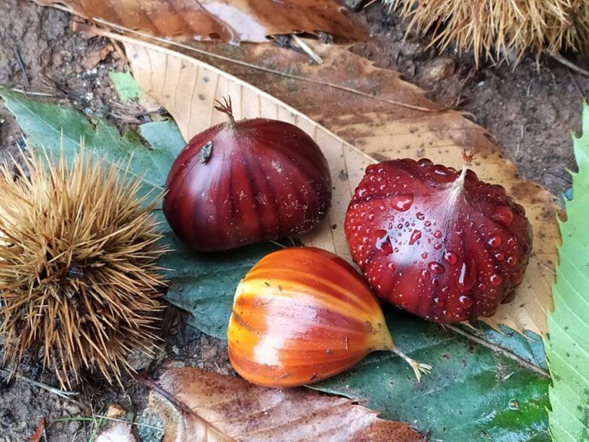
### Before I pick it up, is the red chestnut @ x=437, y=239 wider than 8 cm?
No

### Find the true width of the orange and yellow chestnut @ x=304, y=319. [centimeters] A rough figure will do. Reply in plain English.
About 3 cm, judging by the image.

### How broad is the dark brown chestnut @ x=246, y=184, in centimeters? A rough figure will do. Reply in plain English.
Something like 3 cm.

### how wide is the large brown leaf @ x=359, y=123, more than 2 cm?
Yes

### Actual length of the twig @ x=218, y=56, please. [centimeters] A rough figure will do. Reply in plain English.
I make the twig @ x=218, y=56 about 8 cm.

